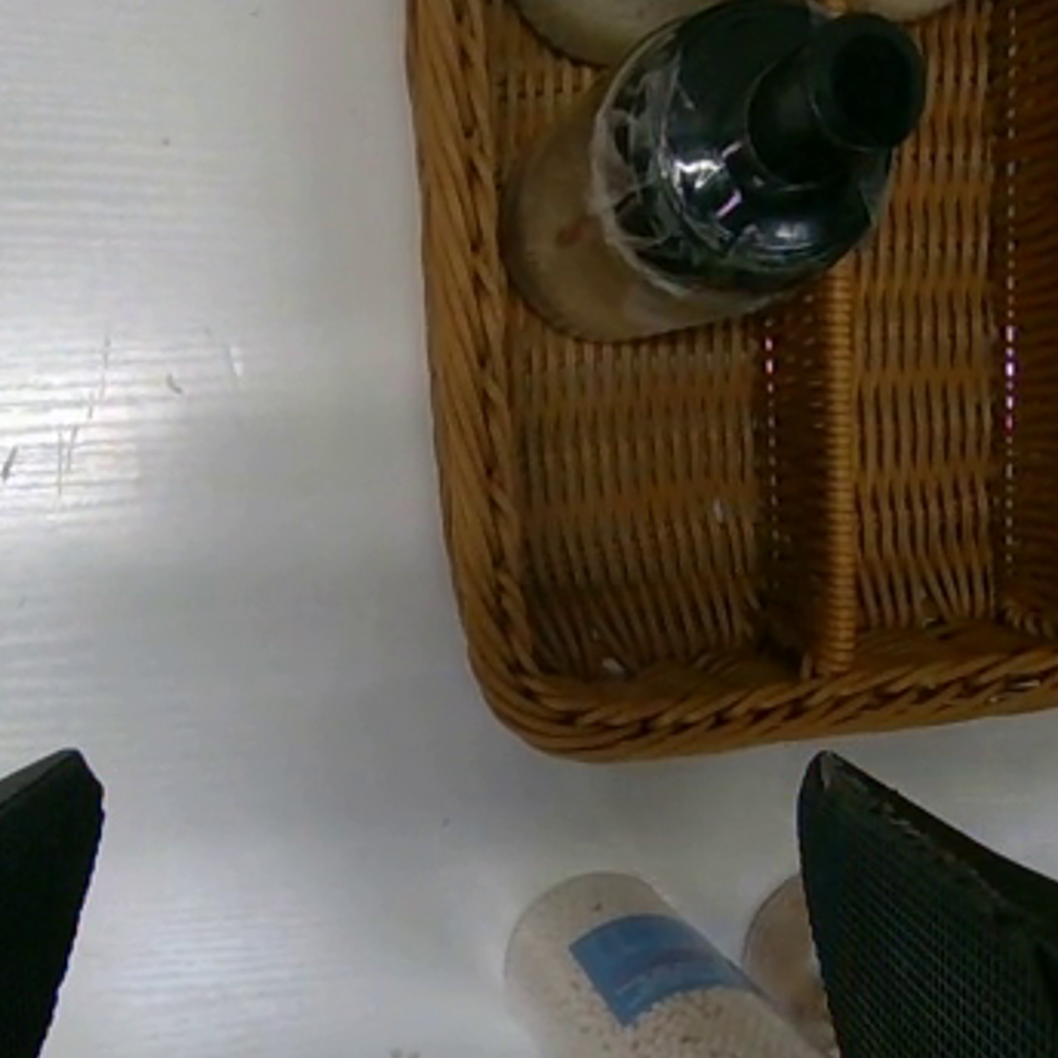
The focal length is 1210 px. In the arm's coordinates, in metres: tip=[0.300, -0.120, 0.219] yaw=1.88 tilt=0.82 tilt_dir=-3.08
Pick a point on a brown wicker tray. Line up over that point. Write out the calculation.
Brown wicker tray: pixel (1004, 475)
Going straight down, the gripper lands at: (286, 622)
Offset right in the image ≈ 0.225 m
Offset up in the image ≈ 0.046 m
Image right, in the arm's axes = (cos(yaw), sin(yaw)) = (cos(1.88), sin(1.88)) = (-0.304, 0.953)
Image up, in the arm's axes = (-sin(yaw), cos(yaw)) = (-0.953, -0.304)
Move = offset right × image right + offset up × image up = 0.225 × (-0.304, 0.953) + 0.046 × (-0.953, -0.304) = (-0.112, 0.200) m
Target = tip + move = (0.300, -0.120) + (-0.112, 0.200) = (0.188, 0.080) m
Length of the move = √((-0.112)² + 0.200²) = 0.229 m
Lined up already (within 0.02 m)? 0.229 ≥ 0.02, so no
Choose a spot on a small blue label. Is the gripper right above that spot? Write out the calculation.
Small blue label: pixel (644, 961)
Going straight down, the gripper lands at: (286, 622)
Offset right in the image ≈ 0.087 m
Offset up in the image ≈ -0.086 m
Image right, in the arm's axes = (cos(yaw), sin(yaw)) = (cos(1.88), sin(1.88)) = (-0.304, 0.953)
Image up, in the arm's axes = (-sin(yaw), cos(yaw)) = (-0.953, -0.304)
Move = offset right × image right + offset up × image up = 0.087 × (-0.304, 0.953) + (-0.086) × (-0.953, -0.304) = (0.056, 0.109) m
Target = tip + move = (0.300, -0.120) + (0.056, 0.109) = (0.356, -0.011) m
Length of the move = √(0.056² + 0.109²) = 0.123 m
Lined up (within 0.02 m)? 0.123 ≥ 0.02, so no
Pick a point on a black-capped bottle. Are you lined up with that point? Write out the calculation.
Black-capped bottle: pixel (718, 173)
Going straight down, the gripper lands at: (286, 622)
Offset right in the image ≈ 0.074 m
Offset up in the image ≈ 0.099 m
Image right, in the arm's axes = (cos(yaw), sin(yaw)) = (cos(1.88), sin(1.88)) = (-0.304, 0.953)
Image up, in the arm's axes = (-sin(yaw), cos(yaw)) = (-0.953, -0.304)
Move = offset right × image right + offset up × image up = 0.074 × (-0.304, 0.953) + 0.099 × (-0.953, -0.304) = (-0.117, 0.040) m
Target = tip + move = (0.300, -0.120) + (-0.117, 0.040) = (0.183, -0.080) m
Length of the move = √((-0.117)² + 0.040²) = 0.124 m
Lined up (within 0.02 m)? 0.124 ≥ 0.02, so no
